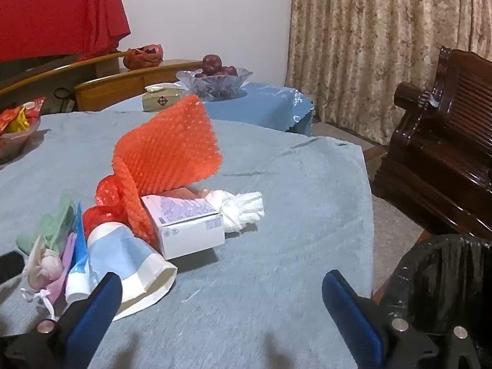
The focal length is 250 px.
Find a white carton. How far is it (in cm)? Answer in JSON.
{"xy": [185, 225], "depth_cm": 19.9}
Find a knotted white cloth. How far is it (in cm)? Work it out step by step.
Location: (238, 209)
Endpoints: (233, 194), (236, 232)
Apparent span = √((236 − 233)² + (232 − 194)²) = 38 px
Physical span ≈ 3.9 cm
Distance = focal length × physical span ÷ apparent span = 250 × 3.9 ÷ 38 = 25.7 cm
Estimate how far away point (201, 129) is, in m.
0.24
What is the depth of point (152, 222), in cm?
21.2
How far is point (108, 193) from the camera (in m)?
0.25
